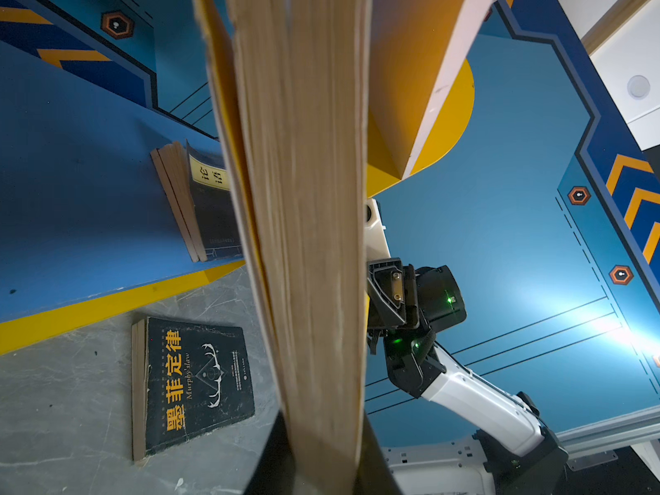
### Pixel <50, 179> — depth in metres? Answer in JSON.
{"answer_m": 0.195}

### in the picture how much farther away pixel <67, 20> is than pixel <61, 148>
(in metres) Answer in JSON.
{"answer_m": 0.162}

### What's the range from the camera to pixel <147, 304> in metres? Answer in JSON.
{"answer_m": 0.385}

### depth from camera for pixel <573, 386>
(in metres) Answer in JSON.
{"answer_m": 0.701}

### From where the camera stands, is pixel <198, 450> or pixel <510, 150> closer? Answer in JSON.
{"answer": "pixel <198, 450>"}

